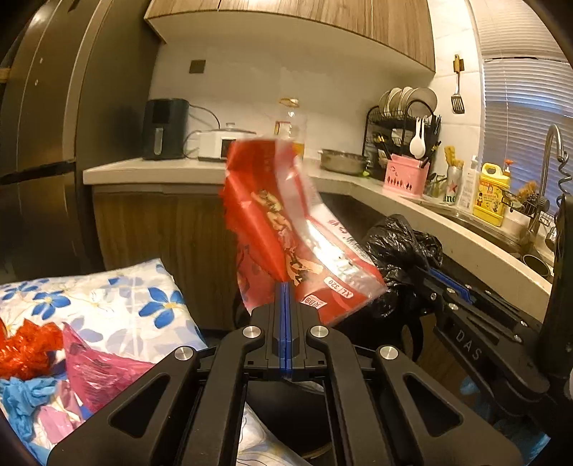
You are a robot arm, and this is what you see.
> Along the viewing direction, how far away is the flowered worktop at (118, 305)? (in metres) No need to be exact. Leave out the unit.
0.27
> Along the viewing direction, how far away is the red snack bag at (283, 229)? (in metres) No need to be exact. Leave out the unit.
0.15
> Along the viewing direction, how far away is the point at (354, 227)? (in metres) No need to be exact. Leave out the unit.
0.73
> Along the viewing direction, how far away is the point at (254, 157)? (in metres) No need to be exact. Leave out the unit.
0.15
> Along the viewing direction, how far away is the point at (203, 71)? (in metres) No need to be exact. Leave out the unit.
0.93
> Along the viewing direction, how far away is the point at (398, 402)? (in metres) No need to be exact. Leave out the unit.
0.04
